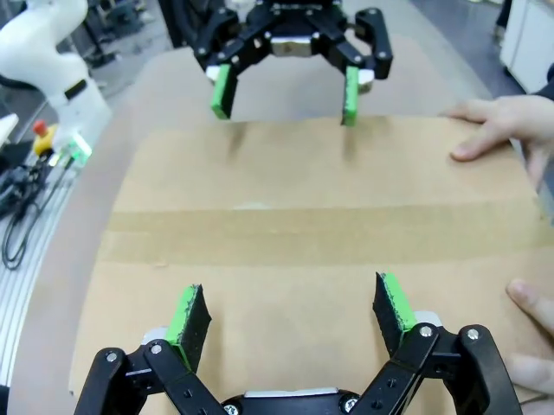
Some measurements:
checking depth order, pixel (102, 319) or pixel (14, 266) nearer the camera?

Pixel (102, 319) is closer.

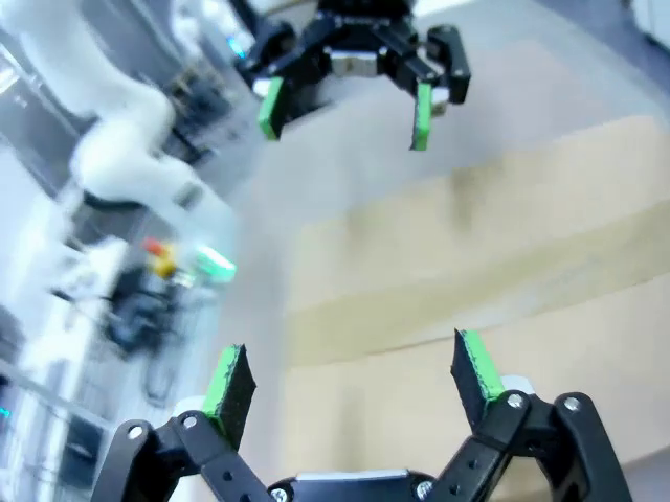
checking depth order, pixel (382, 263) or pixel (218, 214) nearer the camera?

Pixel (382, 263) is closer.

